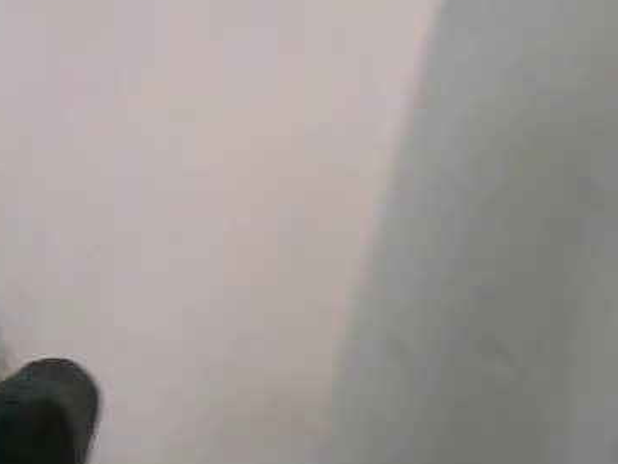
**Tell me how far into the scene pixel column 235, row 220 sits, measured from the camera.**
Approx. 83.5 cm.

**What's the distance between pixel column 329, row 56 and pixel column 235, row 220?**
Approx. 21.5 cm.

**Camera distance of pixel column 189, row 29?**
Approx. 90.4 cm.

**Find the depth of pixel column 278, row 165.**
Approx. 82.6 cm.

